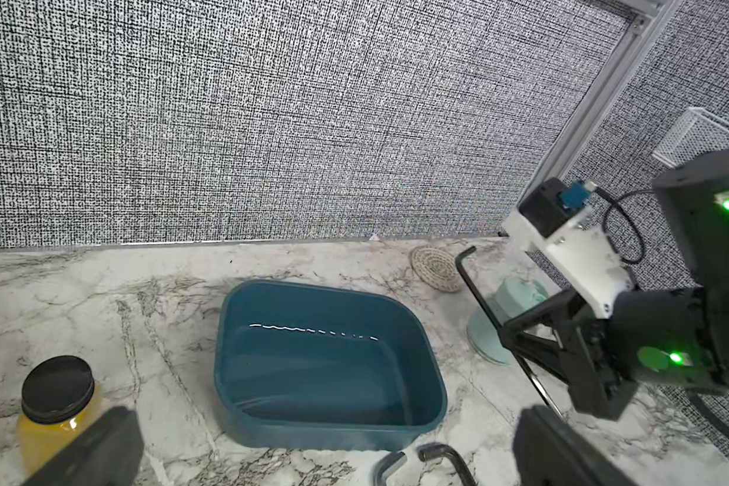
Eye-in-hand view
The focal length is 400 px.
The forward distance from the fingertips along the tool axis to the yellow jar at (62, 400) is 12.1 cm.
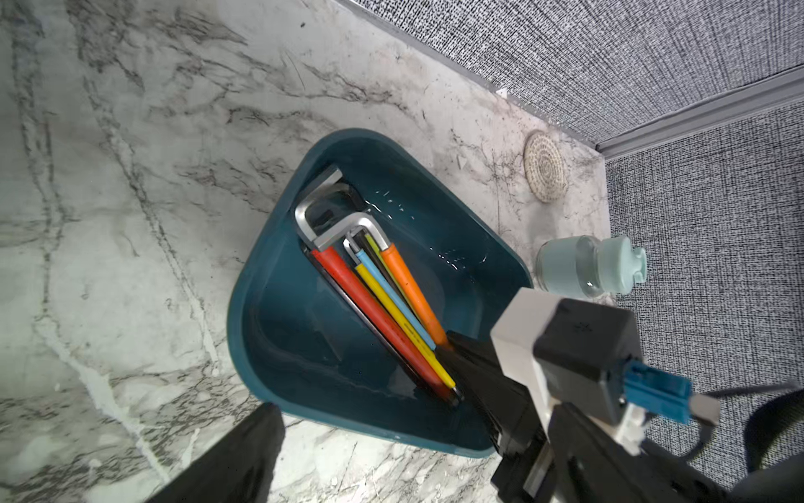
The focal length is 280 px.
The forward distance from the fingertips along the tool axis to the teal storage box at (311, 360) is 8.9 cm.
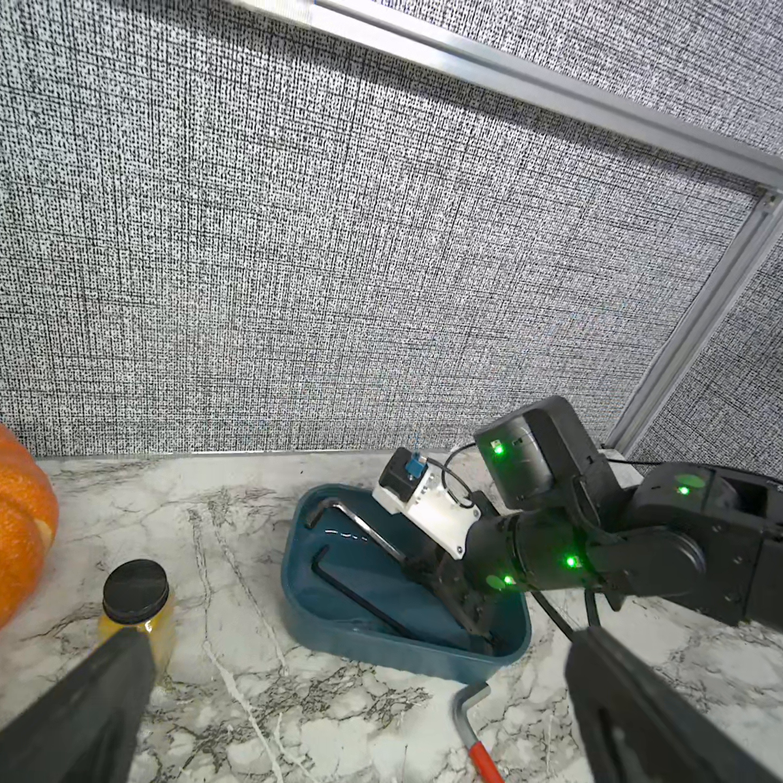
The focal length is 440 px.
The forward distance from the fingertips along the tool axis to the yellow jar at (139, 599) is 15.4 cm.
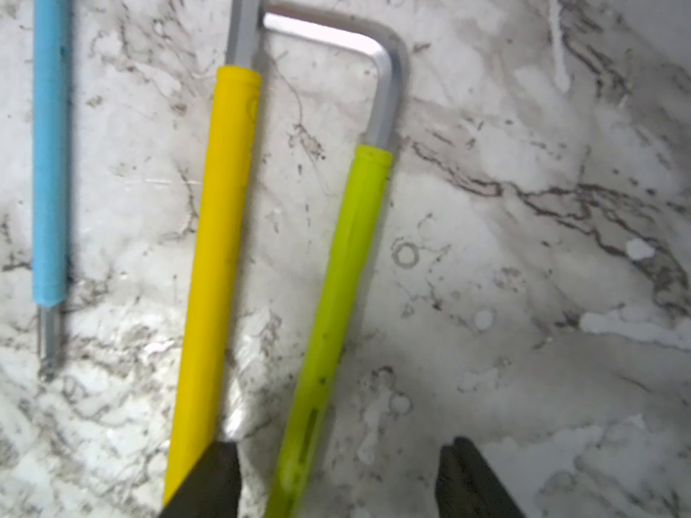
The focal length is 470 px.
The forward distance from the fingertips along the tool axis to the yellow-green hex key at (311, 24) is 4.4 cm.
